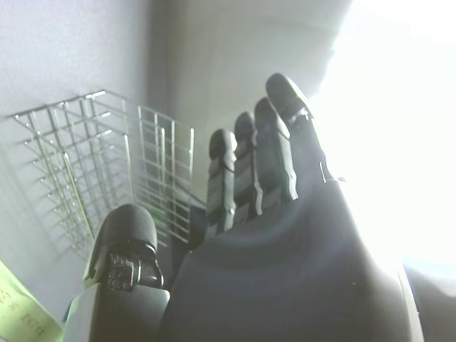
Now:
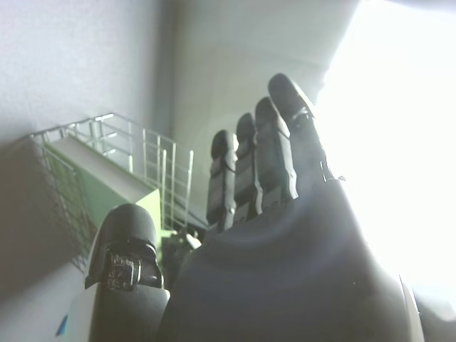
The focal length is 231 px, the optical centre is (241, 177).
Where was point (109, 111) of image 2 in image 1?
[100, 88]
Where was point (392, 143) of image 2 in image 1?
[404, 117]
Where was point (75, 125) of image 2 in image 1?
[64, 104]
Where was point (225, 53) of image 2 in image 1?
[224, 20]
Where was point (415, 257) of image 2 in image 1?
[422, 235]
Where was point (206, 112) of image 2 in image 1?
[205, 87]
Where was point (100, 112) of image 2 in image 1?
[90, 89]
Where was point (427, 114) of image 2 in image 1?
[444, 84]
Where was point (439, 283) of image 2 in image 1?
[445, 259]
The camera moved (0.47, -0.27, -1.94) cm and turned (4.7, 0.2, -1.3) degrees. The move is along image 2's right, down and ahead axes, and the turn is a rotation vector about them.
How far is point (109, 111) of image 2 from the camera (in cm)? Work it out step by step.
Match in image 1: (100, 88)
Lens distortion: small
Corrected for the turn = (100, 88) rotated by (-4.7, -0.2, 1.3) degrees = (105, 106)
Disparity in y = 106 − 111 = -5 px, too small to triangulate
Depth ≈ 34.2 cm
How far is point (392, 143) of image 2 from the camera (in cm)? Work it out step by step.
Match in image 1: (404, 117)
Lens distortion: small
Corrected for the turn = (404, 117) rotated by (-4.7, -0.2, 1.3) degrees = (401, 141)
Disparity in x = 401 − 392 = 9 px, too small to triangulate
Depth ≈ 41.9 cm
